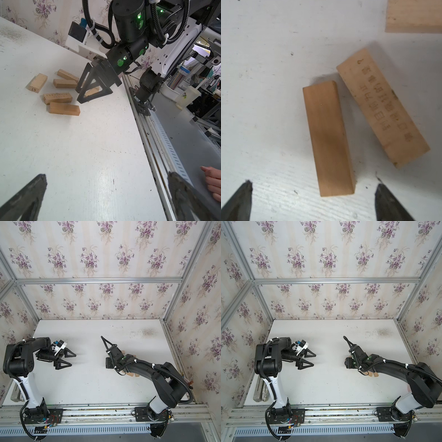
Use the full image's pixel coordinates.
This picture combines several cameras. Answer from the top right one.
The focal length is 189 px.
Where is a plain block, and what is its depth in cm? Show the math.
Location: (327, 138)
Edges: (311, 142), (346, 136)
Apparent size = √((346 - 311)² + (142 - 136)²) = 36 px
True size ≈ 2.5 cm
Depth = focal length × true size / apparent size = 189 × 2.5 / 36 = 13.1 cm
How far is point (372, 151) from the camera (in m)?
0.137
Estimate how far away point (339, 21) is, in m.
0.151
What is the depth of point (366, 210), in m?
0.137
